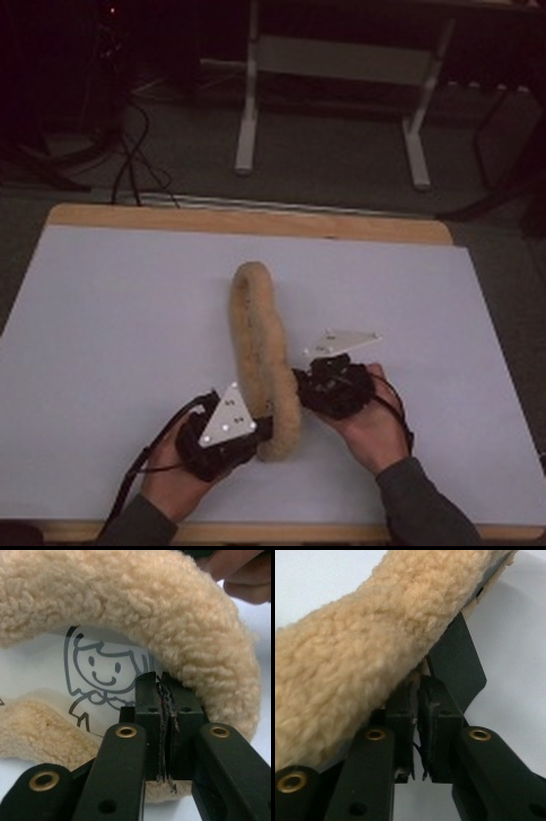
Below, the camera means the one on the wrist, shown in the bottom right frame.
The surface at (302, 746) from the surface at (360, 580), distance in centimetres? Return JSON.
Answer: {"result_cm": 22.5}
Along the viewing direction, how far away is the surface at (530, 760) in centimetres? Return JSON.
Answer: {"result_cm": 16.2}
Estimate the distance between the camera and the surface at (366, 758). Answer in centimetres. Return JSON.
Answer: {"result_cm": 6.0}
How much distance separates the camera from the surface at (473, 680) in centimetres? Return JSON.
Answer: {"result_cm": 16.7}
